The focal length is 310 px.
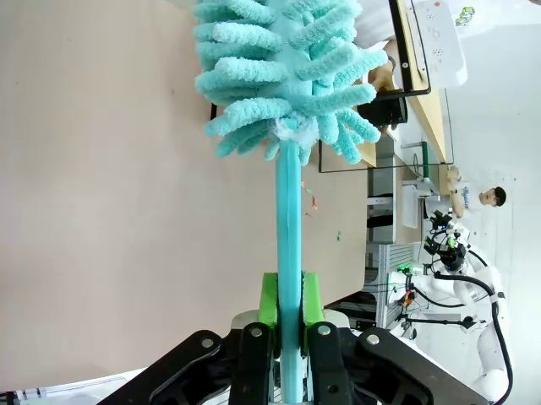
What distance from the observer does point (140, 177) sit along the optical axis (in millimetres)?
412

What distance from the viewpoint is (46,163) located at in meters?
0.299

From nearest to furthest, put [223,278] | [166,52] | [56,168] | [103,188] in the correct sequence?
1. [56,168]
2. [103,188]
3. [166,52]
4. [223,278]

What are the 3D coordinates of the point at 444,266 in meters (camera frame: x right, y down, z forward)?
(0.624, 0.213, 0.973)

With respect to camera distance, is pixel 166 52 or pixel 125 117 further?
pixel 166 52

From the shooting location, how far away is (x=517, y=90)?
220.7 centimetres

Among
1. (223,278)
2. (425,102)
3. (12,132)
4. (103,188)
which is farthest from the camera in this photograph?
(223,278)

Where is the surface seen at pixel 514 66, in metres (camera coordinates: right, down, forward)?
(2.187, -1.271, 1.910)

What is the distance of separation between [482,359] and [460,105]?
10.315ft

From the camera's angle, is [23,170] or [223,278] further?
[223,278]

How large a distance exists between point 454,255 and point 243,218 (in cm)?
75.5

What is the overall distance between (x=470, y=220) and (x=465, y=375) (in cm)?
190.1

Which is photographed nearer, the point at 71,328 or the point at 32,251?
the point at 32,251

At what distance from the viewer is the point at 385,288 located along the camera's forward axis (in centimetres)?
193.5

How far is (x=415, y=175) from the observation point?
229.6cm

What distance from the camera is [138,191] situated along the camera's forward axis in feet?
1.342

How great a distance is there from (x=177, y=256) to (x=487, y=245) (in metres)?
3.514

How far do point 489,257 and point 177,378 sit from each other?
3.714 m

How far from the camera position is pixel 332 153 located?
2.985 feet

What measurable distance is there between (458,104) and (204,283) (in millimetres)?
3562

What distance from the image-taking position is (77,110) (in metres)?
0.329

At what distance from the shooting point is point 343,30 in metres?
0.105

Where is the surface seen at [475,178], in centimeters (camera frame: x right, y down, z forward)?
(235.1, -33.3, 297.8)
